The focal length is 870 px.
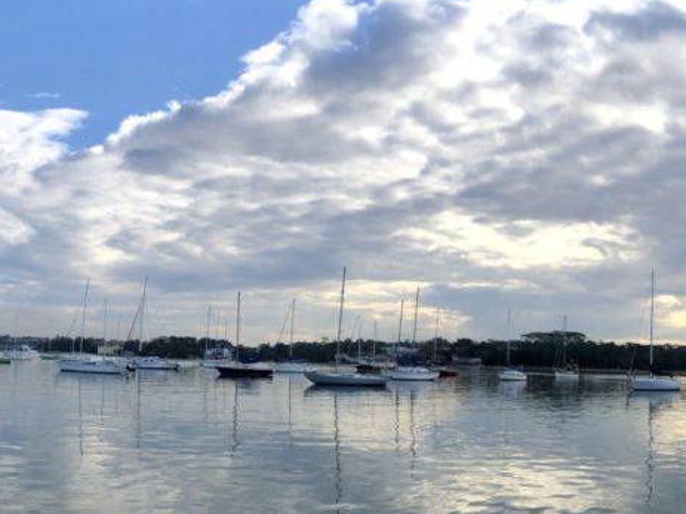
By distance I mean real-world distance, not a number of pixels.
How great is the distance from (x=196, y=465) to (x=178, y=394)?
1801 inches

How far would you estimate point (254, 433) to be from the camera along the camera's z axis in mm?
41948

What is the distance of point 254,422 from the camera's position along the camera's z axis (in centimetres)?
4776

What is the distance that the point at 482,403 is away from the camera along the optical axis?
2754 inches

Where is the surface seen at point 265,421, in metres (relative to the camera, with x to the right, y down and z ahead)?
(-4.23, 9.19, 49.05)

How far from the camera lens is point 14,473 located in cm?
2842

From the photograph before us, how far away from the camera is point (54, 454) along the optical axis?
108ft

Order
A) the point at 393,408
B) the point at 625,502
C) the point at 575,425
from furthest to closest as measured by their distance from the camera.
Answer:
1. the point at 393,408
2. the point at 575,425
3. the point at 625,502

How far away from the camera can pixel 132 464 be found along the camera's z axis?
30650 millimetres

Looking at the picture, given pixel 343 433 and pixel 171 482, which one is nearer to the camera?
pixel 171 482

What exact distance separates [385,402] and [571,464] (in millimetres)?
38523

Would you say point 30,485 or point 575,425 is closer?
point 30,485

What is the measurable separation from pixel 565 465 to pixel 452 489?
7494 mm

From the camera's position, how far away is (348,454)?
113ft

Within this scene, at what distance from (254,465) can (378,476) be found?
461 centimetres

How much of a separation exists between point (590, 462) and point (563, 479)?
509 centimetres

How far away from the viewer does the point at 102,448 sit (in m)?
34.9

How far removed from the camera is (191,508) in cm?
2285

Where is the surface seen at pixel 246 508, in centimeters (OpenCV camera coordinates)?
(-248, 656, 2293)

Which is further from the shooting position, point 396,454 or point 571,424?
point 571,424

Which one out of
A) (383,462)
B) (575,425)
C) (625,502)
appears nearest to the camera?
(625,502)

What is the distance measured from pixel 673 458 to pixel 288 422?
850 inches

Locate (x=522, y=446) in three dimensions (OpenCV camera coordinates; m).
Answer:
(7.90, 8.39, 37.67)
